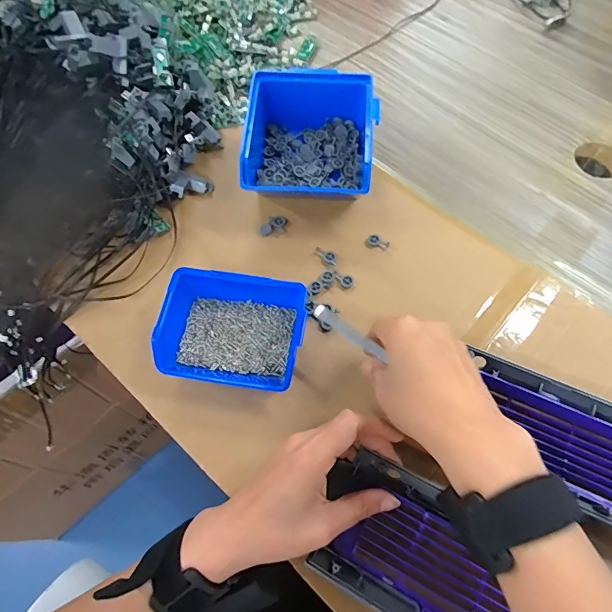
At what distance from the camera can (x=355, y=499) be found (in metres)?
0.268

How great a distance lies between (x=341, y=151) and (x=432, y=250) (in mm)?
142

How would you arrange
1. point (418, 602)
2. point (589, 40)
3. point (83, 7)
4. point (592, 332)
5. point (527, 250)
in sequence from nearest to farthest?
1. point (418, 602)
2. point (592, 332)
3. point (527, 250)
4. point (83, 7)
5. point (589, 40)

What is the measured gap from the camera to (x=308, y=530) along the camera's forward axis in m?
0.253

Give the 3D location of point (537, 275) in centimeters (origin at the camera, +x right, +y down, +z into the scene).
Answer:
(21.4, -2.8, 38.1)

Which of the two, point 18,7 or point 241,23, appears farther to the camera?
point 241,23

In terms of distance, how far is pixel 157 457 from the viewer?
1.004 m

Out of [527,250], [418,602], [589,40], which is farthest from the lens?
[589,40]

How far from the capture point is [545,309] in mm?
365

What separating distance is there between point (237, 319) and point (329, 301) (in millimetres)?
83

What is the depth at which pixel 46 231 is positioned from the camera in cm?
39.7

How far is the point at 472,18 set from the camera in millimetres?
581

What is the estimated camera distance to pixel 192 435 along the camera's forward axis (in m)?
0.344

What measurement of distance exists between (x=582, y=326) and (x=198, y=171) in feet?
1.311

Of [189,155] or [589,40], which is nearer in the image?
[189,155]

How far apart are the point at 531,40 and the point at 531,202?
11.04 inches

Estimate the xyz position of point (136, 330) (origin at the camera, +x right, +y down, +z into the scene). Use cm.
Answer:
(-15.0, 2.2, 37.8)

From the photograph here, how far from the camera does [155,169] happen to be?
0.406 meters

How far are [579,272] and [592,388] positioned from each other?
11.6cm

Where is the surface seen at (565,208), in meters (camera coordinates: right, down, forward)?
(0.266, -0.099, 0.426)

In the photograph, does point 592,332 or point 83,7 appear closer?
point 592,332

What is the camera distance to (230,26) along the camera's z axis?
0.561 m

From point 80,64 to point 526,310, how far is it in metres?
0.465
